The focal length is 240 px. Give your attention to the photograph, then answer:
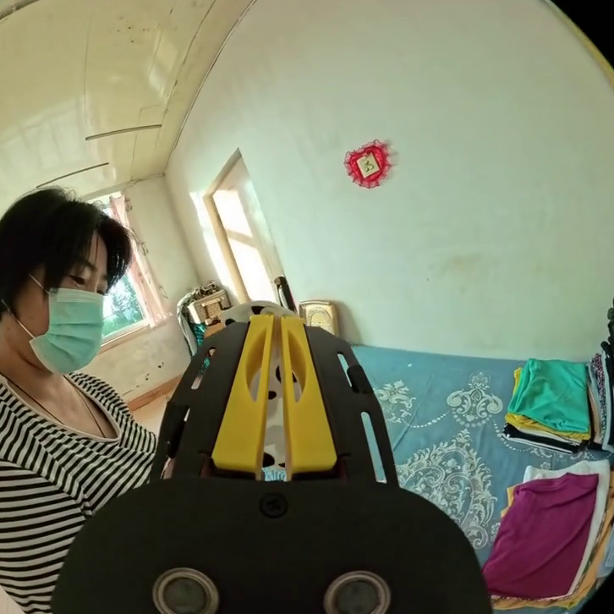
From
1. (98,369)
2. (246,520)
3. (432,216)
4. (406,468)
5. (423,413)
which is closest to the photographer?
(246,520)

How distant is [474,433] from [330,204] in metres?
1.922

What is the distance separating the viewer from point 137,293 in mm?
3955

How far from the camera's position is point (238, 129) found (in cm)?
237.4

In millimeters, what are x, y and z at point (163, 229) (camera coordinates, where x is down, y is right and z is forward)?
(-1743, -3043, 4391)

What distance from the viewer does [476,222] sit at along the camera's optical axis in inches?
48.09

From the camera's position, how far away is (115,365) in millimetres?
3585

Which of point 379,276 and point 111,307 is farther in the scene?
point 111,307

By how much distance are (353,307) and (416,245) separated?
82.9 cm

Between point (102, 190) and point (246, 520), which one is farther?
point (102, 190)

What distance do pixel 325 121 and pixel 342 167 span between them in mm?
446

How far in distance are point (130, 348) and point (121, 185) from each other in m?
3.599

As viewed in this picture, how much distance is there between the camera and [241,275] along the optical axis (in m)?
3.774

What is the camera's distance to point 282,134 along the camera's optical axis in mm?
2008

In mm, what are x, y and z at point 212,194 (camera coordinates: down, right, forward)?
(-1900, -1513, 3517)

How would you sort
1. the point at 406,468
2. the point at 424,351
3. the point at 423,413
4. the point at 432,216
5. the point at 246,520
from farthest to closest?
1. the point at 424,351
2. the point at 432,216
3. the point at 423,413
4. the point at 406,468
5. the point at 246,520

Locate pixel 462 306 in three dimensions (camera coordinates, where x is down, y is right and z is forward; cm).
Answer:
(-1.8, 107.1, 146.5)

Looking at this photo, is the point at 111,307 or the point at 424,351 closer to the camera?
the point at 424,351

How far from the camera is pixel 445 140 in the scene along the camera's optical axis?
1.147 meters

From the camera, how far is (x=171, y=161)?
3994 millimetres

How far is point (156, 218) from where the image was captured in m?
4.296

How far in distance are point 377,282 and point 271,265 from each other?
1.568m

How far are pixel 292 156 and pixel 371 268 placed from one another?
1309 millimetres
